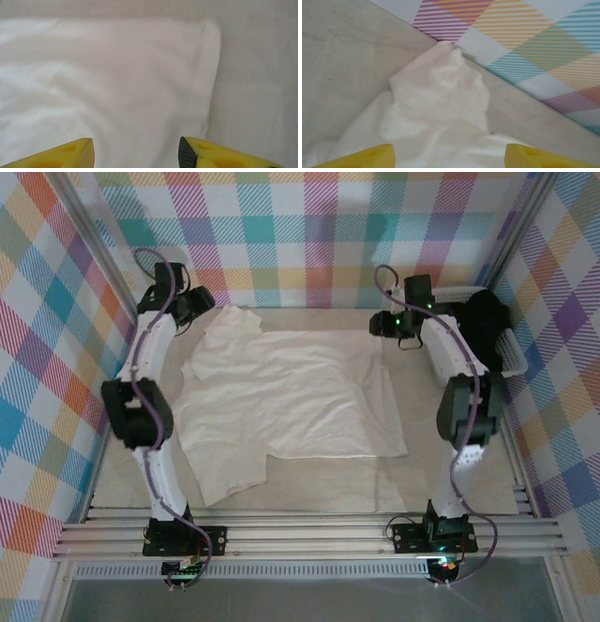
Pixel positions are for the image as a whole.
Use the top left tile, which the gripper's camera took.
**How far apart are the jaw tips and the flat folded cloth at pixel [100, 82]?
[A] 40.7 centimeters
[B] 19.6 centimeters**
[B] 19.6 centimeters

